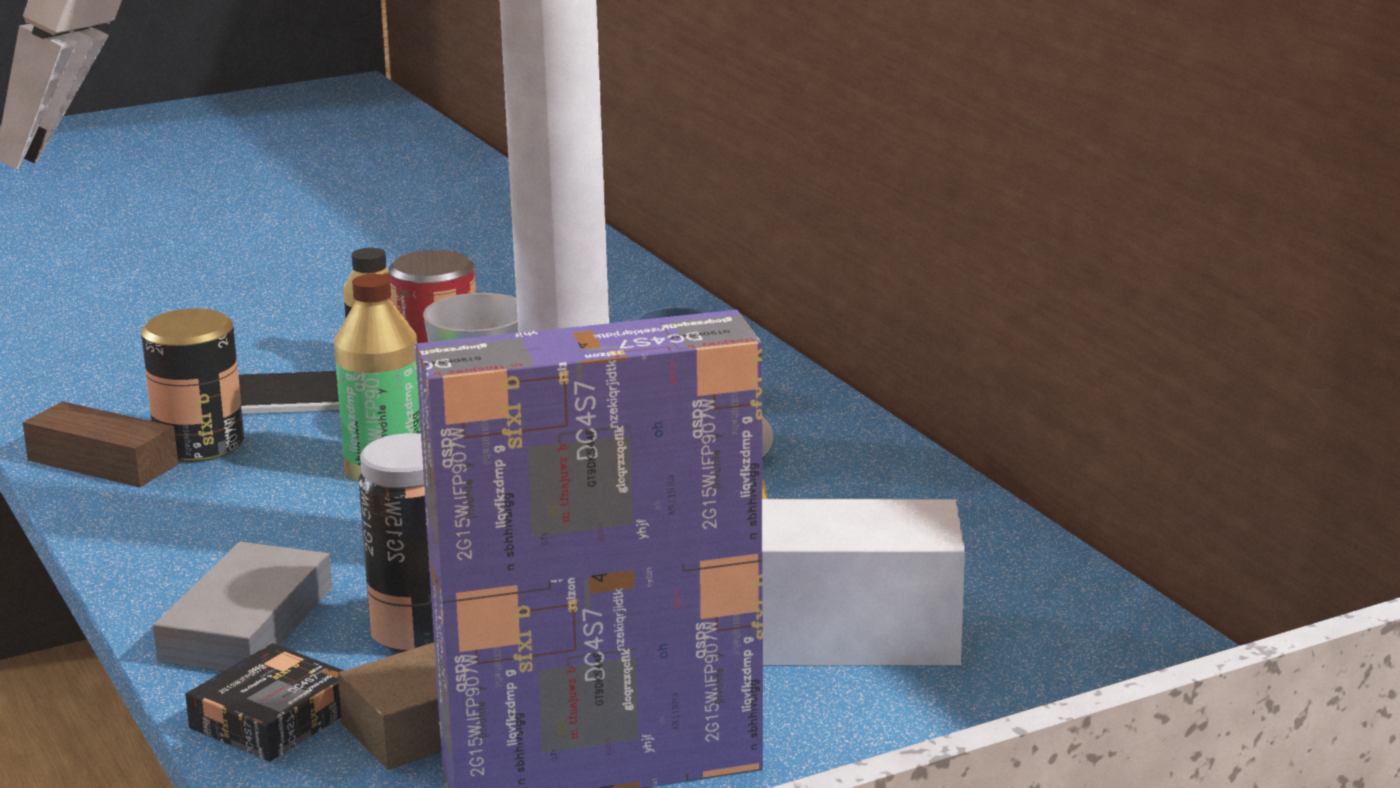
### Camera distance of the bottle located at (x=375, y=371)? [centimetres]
186 cm

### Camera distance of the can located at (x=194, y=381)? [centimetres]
191 cm

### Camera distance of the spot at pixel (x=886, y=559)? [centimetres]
159 cm

